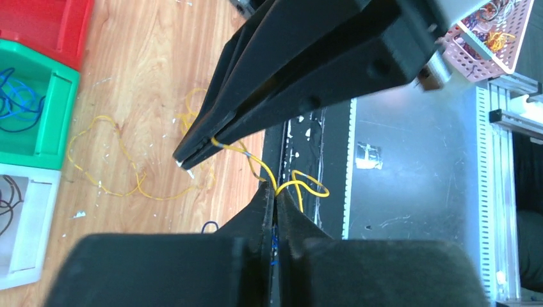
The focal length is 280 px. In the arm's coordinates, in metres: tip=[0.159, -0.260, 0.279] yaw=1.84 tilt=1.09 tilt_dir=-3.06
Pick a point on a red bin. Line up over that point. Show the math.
Red bin: at (44, 23)
Where the gripper would land: (214, 200)
Error right in the image ≈ -0.232 m
Error up in the image ≈ 0.217 m
Image right, in the arm's axes = (cos(yaw), sin(yaw)) = (cos(1.84), sin(1.84)) = (-0.266, 0.964)
Image up, in the arm's axes = (-sin(yaw), cos(yaw)) = (-0.964, -0.266)
Move = error right * image right + error up * image up = -0.232 * (-0.266, 0.964) + 0.217 * (-0.964, -0.266) = (-0.147, -0.281) m
Target = tip + move = (0.159, -0.260) + (-0.147, -0.281) = (0.012, -0.541) m
Distance to move = sqrt((-0.147)^2 + (-0.281)^2) = 0.317 m
Lined up already (within 0.02 m)? 0.317 >= 0.02, so no
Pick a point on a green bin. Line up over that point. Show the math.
Green bin: at (50, 73)
Where the gripper would land: (214, 200)
Error right in the image ≈ -0.202 m
Error up in the image ≈ 0.137 m
Image right, in the arm's axes = (cos(yaw), sin(yaw)) = (cos(1.84), sin(1.84)) = (-0.266, 0.964)
Image up, in the arm's axes = (-sin(yaw), cos(yaw)) = (-0.964, -0.266)
Move = error right * image right + error up * image up = -0.202 * (-0.266, 0.964) + 0.137 * (-0.964, -0.266) = (-0.078, -0.231) m
Target = tip + move = (0.159, -0.260) + (-0.078, -0.231) = (0.081, -0.491) m
Distance to move = sqrt((-0.078)^2 + (-0.231)^2) = 0.244 m
Lined up already (within 0.02 m)? 0.244 >= 0.02, so no
